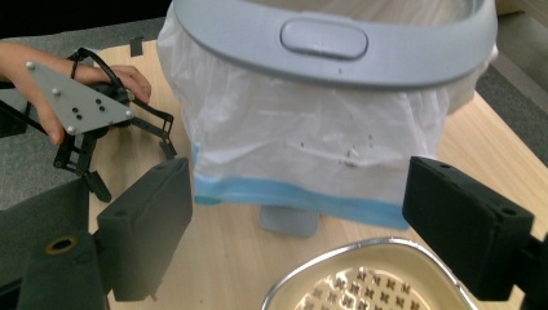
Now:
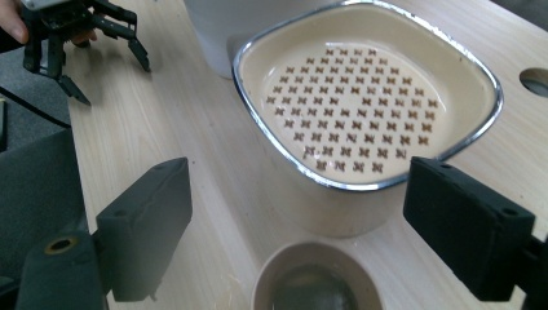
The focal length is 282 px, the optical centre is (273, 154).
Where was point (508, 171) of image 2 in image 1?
out of view
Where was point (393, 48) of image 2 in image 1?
[428, 293]
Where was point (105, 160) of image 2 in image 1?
hidden
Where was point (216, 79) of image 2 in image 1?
hidden
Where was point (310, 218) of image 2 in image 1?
out of view
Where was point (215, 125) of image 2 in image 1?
[229, 257]
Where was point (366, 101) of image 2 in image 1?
out of view
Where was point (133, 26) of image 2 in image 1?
[169, 124]
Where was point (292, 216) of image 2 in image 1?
out of view
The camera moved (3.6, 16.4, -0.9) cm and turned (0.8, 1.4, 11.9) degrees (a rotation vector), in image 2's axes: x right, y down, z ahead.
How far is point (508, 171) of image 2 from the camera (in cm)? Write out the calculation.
In image 1: out of view, so can't triangulate
Depth ≈ 27.3 cm
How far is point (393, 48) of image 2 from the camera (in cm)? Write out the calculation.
In image 1: (428, 293)
Lens distortion: small
Without the rotation = (428, 293) rotated by (-0.8, -1.4, -11.9) degrees = (445, 262)
Disparity in y = 262 - 48 = 214 px
Pixels from centre = 262 - 154 = 108 px
Depth = (focal length × move down - pixels from centre × move ahead) / disparity = (282 × 16.4 - 108 × (-0.9)) / 214 = (4624.8 - (-97.2)) / 214 = 4722 / 214 = 22.1 cm
